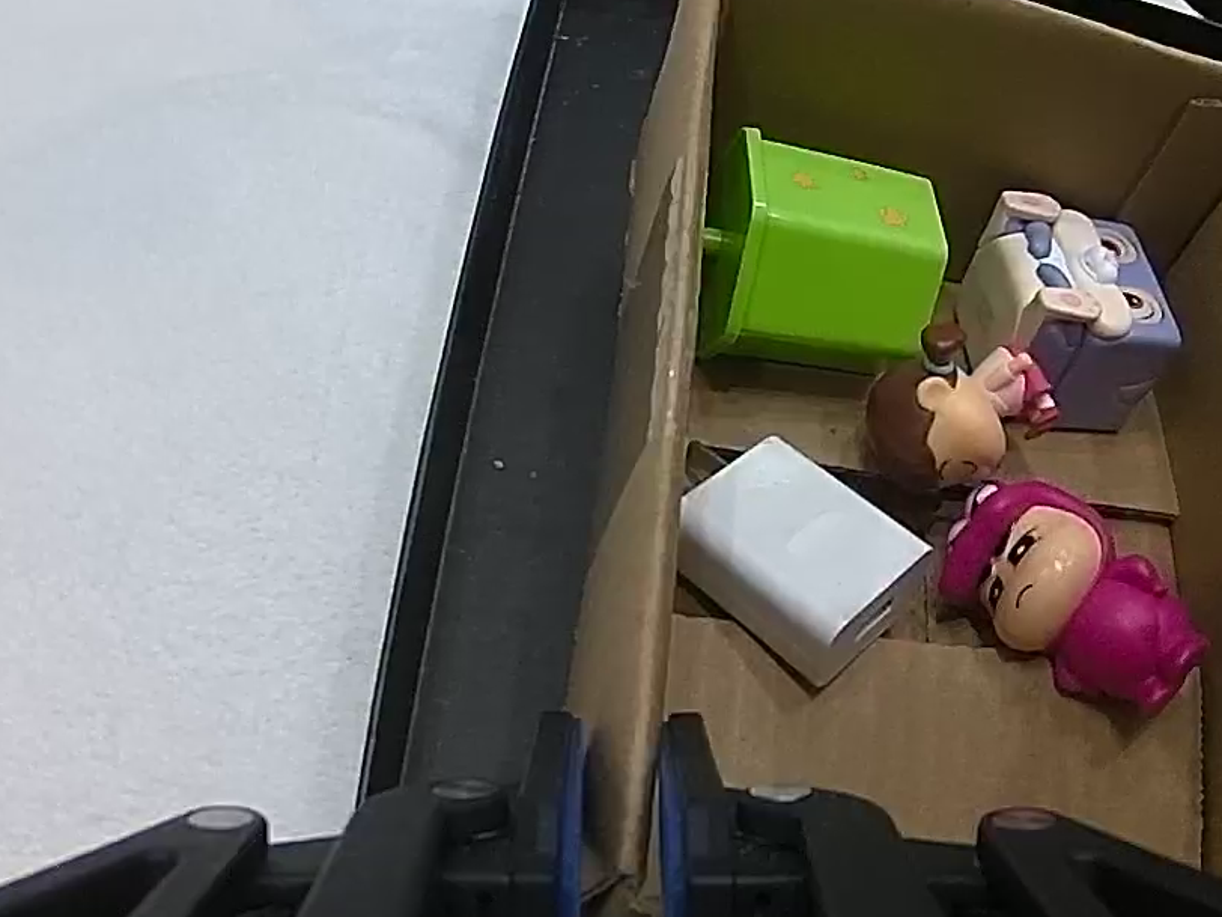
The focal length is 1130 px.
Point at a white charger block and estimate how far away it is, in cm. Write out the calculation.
Position in the image: (802, 557)
Endpoints: (737, 621), (850, 488)
Apparent size = sqrt((850 - 737)**2 + (621 - 488)**2) = 175 px
Physical size ~ 3.7 cm
Depth = focal length * physical size / apparent size = 1130 * 3.7 / 175 = 23.9 cm
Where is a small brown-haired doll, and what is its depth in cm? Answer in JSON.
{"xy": [945, 419], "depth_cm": 23.0}
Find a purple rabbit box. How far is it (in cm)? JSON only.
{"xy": [1088, 291], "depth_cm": 24.4}
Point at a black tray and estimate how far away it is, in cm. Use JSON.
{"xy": [486, 434], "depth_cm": 26.1}
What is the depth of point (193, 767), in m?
0.217
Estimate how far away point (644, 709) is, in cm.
14.3
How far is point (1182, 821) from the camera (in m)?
0.218
